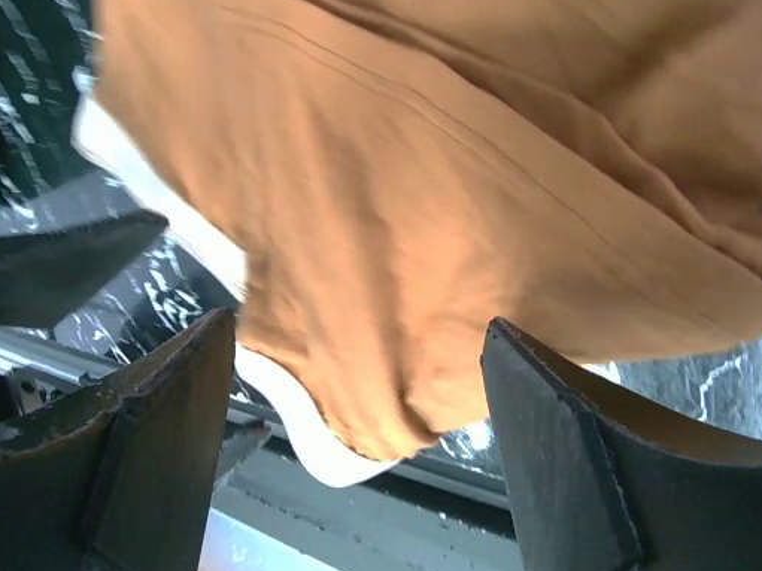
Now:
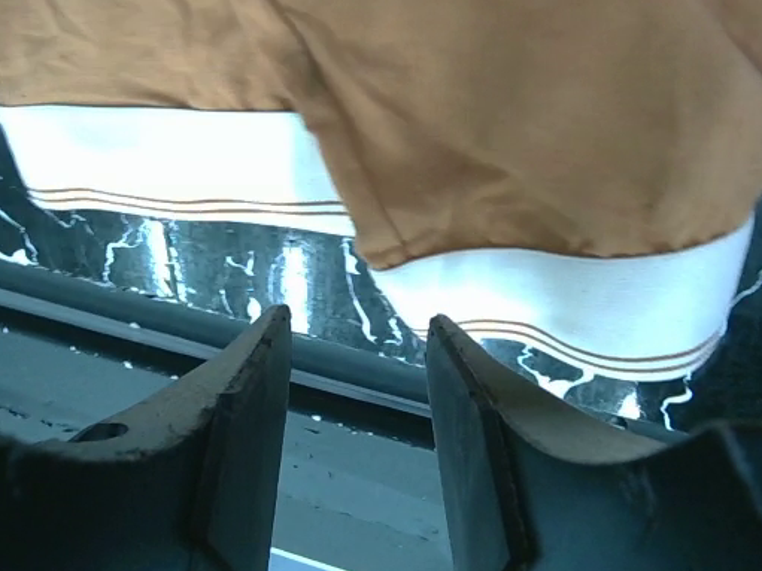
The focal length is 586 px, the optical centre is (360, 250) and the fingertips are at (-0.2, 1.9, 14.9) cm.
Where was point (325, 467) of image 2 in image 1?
[466, 558]
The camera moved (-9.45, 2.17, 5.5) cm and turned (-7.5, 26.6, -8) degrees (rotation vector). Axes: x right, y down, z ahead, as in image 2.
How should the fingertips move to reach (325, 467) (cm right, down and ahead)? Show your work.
Match in image 1: (466, 558)
Lens distortion: small
Without the rotation = (466, 558) rotated by (7.5, -26.6, 8) degrees = (152, 468)
Disparity in x = 152 - 325 = -173 px
Pixels from centre = 152 - 360 = -208 px
Depth = (focal length × move right - pixels from centre × move ahead) / disparity = (586 × (-9.45) - (-208) × 5.5) / (-173) = (-5537.7 - (-1144)) / (-173) = -4393.7 / (-173) = 25.4 cm
Right of the camera = (x - centre x) × depth / focal length = (325 - 360) × 25.4 / 586 = -1.5 cm
Down from the camera = (y - centre y) × depth / focal length = (467 - 250) × 25.4 / 586 = 9.4 cm
Offset = (right, down, depth) - fingertips = (-1.5, 9.4, 25.4) - (-0.2, 1.9, 14.9) = (-1.3, 7.5, 10.5) cm
Between the fingers? no
